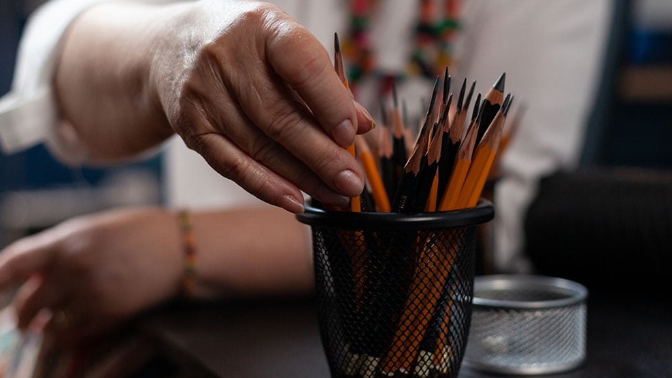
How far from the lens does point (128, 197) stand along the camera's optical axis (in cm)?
370

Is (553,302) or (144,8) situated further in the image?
(144,8)

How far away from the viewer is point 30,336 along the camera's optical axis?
78 centimetres

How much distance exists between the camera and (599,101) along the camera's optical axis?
1.24m

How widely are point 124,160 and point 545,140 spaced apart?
1.68 feet

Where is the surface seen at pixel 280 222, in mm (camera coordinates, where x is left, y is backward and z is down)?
(57, -793, 35)

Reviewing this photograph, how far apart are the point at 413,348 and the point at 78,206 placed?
10.4ft

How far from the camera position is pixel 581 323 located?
0.51m

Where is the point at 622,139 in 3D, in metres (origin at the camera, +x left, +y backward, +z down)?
(-1.42, -3.76, -0.25)

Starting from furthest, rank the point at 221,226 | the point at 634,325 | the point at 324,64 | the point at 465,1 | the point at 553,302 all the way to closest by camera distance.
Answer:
the point at 465,1 > the point at 221,226 > the point at 634,325 > the point at 553,302 > the point at 324,64

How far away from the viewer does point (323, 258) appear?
17.3 inches

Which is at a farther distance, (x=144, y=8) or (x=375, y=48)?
(x=375, y=48)

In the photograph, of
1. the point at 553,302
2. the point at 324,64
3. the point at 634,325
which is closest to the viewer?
the point at 324,64

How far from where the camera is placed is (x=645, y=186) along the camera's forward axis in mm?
732

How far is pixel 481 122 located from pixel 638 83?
3.15 metres

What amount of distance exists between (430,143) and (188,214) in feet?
1.32

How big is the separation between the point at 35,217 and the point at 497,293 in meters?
3.03

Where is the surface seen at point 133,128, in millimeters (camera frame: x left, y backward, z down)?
(153, -580, -46)

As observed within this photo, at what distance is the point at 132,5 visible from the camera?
0.69 m

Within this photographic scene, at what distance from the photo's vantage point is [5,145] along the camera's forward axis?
2.53ft

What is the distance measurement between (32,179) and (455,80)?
322 centimetres

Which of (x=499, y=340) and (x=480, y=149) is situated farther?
(x=499, y=340)

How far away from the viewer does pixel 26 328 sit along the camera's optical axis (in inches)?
29.4
